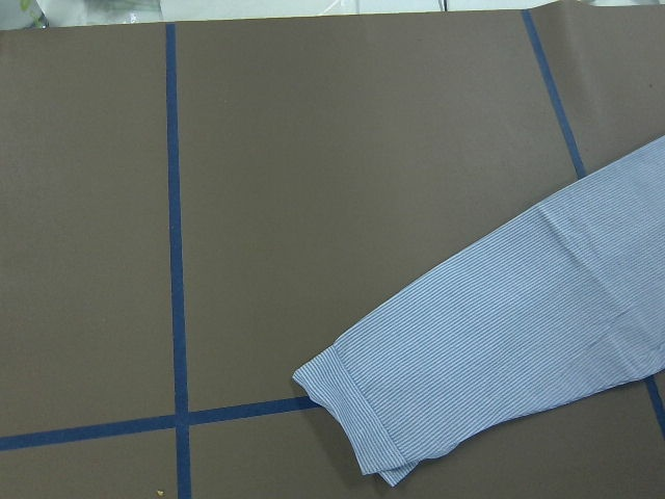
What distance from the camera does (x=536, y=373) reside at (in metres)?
0.416

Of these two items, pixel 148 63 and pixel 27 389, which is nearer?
pixel 27 389

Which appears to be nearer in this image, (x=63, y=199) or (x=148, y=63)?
(x=63, y=199)

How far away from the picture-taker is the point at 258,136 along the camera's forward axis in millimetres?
474

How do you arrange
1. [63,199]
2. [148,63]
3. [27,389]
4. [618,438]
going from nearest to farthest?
[27,389] → [618,438] → [63,199] → [148,63]

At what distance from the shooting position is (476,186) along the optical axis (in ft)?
1.562

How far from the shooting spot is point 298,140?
1.562 feet

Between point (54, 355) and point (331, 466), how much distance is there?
24.1 centimetres

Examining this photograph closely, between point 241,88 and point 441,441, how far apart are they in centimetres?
37.8

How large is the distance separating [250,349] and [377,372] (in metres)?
0.108

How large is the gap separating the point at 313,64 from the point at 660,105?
38.3cm

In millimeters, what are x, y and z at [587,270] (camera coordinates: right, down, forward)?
(239, 17, 454)

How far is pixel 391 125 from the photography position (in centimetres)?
49.1

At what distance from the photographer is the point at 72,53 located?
48.8 cm

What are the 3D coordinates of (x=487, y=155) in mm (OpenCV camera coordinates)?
(156, -98, 489)

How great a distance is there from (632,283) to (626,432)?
13.7cm

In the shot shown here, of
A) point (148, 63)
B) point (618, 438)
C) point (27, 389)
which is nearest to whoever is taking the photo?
point (27, 389)

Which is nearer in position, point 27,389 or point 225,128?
point 27,389

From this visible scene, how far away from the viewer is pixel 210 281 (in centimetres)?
42.2

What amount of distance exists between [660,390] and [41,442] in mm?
515

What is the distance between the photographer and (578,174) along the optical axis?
1.610 ft

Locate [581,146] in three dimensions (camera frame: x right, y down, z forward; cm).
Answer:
(25.8, -11.1, 50.2)

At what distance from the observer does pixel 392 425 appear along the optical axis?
0.388 metres
